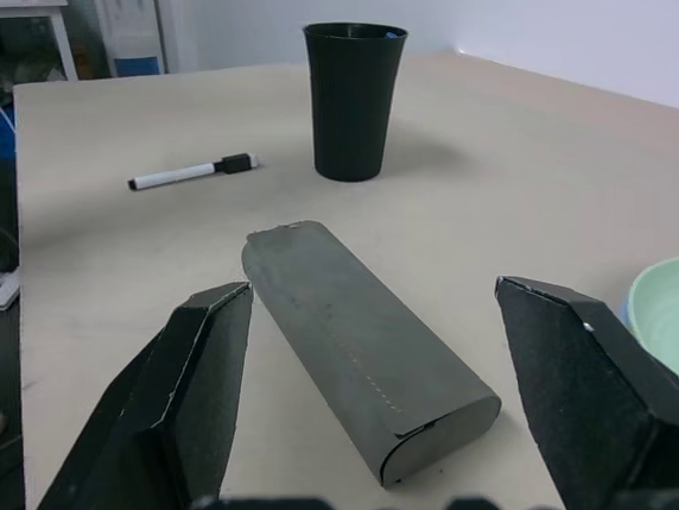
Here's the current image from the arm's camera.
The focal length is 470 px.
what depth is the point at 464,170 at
About 42.6 centimeters
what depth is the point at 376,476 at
About 17.1 centimeters
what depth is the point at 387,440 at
About 16.3 centimeters
